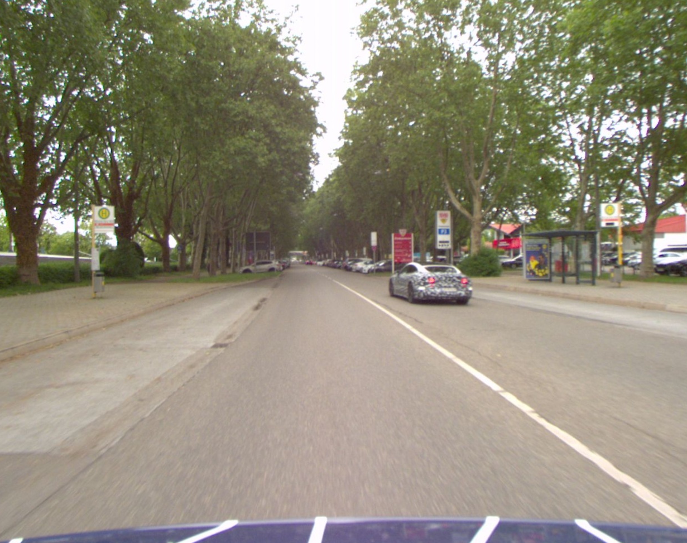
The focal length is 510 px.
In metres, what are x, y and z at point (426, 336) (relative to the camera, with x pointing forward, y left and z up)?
(10.00, -1.56, -1.25)

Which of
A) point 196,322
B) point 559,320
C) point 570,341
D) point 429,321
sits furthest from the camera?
point 196,322

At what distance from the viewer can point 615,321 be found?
1263cm

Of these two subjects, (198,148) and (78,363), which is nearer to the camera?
(78,363)

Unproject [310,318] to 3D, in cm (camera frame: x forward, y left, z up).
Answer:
(1437, 98, -132)

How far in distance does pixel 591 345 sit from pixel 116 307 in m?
13.7

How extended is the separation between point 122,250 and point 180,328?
28.4 metres

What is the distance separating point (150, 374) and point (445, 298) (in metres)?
9.94

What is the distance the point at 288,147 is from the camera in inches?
1120

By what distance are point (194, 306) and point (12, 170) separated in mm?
14351

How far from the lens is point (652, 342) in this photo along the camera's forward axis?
9.62 metres

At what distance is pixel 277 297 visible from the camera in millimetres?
22480

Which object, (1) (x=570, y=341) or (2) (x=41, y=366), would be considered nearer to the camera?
(2) (x=41, y=366)

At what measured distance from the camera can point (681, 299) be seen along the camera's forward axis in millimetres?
15452

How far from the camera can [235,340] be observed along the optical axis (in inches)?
435

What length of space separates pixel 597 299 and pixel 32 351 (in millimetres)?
16550

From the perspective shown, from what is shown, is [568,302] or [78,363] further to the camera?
[568,302]

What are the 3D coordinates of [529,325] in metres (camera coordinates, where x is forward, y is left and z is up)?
(11.68, -4.16, -1.21)

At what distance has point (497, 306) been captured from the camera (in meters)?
16.1

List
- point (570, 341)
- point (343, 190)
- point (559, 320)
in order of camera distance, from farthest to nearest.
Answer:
point (343, 190) → point (559, 320) → point (570, 341)

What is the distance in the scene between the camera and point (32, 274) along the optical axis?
2481 centimetres

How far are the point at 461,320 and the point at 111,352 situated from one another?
307 inches

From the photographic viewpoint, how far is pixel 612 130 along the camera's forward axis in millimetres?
31950
